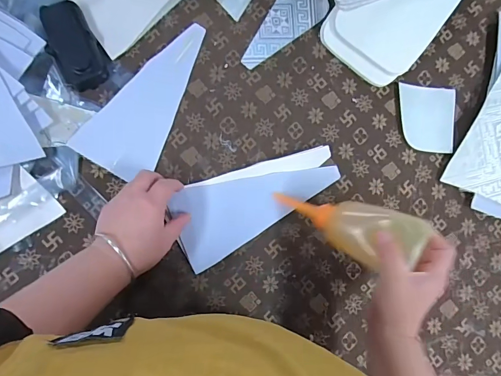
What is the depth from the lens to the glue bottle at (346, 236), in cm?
42.2
